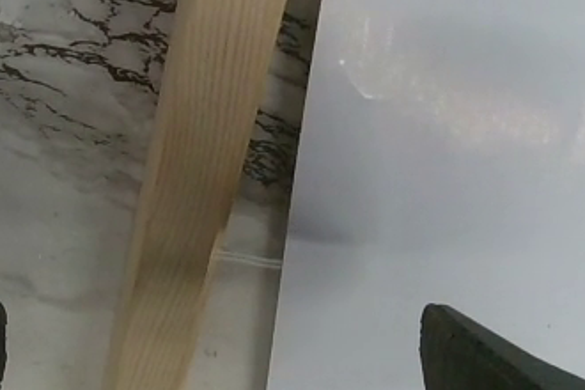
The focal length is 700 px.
Robot, is the plain white sheet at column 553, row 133 under 0.055 metres from your finger tips? Reply YES or NO. -> NO
